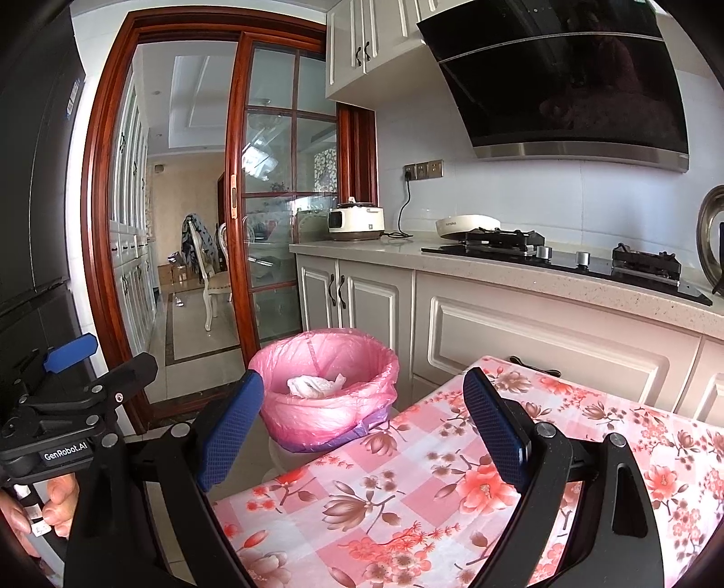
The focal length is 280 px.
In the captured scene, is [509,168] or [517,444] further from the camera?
[509,168]

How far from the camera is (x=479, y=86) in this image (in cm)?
73.5

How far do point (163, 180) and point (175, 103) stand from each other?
2148 mm

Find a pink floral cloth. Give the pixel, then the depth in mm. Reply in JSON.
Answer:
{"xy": [453, 498], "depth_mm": 247}

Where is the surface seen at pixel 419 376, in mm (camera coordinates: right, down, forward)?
(169, 236, 822)

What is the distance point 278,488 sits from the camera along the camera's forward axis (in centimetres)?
27.0

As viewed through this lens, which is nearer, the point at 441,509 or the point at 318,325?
the point at 441,509

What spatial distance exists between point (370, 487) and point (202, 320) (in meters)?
2.976

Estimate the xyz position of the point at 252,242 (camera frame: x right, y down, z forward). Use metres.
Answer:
(-0.590, -0.298, 1.366)

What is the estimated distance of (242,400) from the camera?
0.096m

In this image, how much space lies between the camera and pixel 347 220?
1296 mm

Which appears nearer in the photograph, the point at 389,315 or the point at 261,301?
the point at 389,315

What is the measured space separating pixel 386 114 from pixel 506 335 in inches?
58.19

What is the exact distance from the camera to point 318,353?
562mm

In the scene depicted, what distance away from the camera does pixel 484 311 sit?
610 mm

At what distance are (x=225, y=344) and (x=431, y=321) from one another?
76.44 inches

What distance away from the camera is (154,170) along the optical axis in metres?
3.727

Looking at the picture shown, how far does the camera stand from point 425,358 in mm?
793
